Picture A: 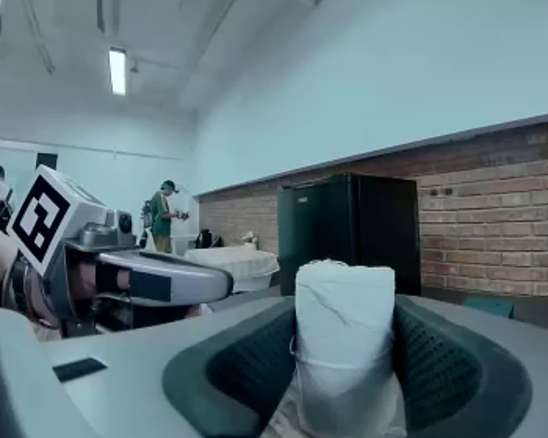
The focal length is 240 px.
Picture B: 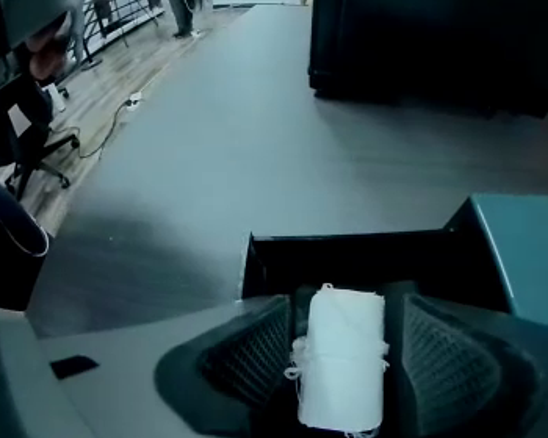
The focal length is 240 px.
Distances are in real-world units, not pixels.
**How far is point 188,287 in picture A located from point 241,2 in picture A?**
Approx. 282 centimetres.

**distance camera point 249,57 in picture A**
Approx. 253 centimetres.

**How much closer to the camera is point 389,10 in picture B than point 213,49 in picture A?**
258 centimetres.

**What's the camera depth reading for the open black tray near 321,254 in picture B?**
Approx. 13 centimetres.

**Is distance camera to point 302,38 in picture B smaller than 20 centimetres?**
Nope.

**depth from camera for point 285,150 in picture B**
Approx. 23 centimetres.

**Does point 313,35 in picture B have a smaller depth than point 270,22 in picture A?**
Yep.

